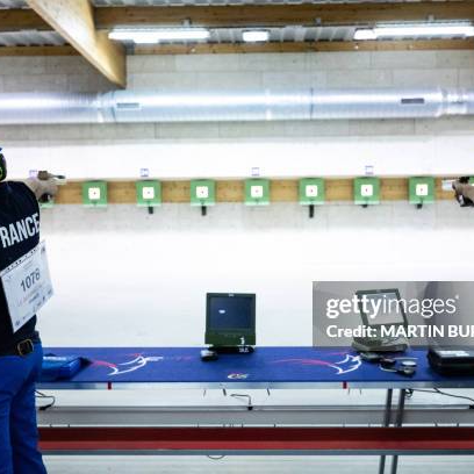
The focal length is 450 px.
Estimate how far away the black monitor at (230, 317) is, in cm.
264.1
